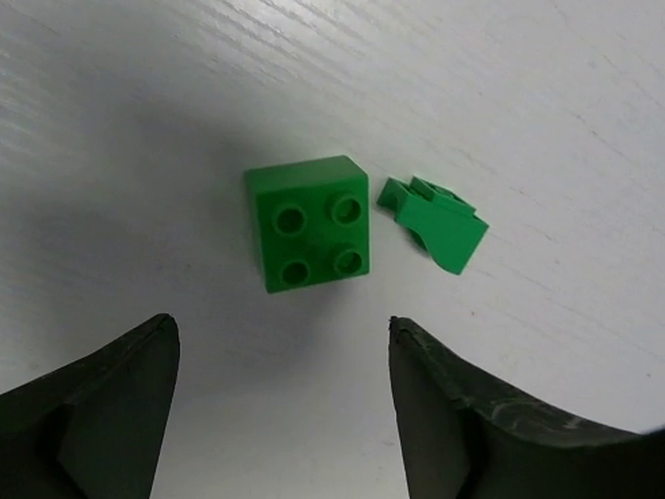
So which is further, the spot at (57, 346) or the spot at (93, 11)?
the spot at (57, 346)

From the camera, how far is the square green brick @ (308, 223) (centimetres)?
14.4 centimeters

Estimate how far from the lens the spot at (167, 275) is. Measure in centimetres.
16.0 centimeters

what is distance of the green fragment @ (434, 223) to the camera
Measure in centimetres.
16.3 centimeters

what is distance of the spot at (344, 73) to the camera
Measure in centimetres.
15.0 centimeters

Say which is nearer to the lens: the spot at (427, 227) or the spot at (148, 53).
the spot at (148, 53)

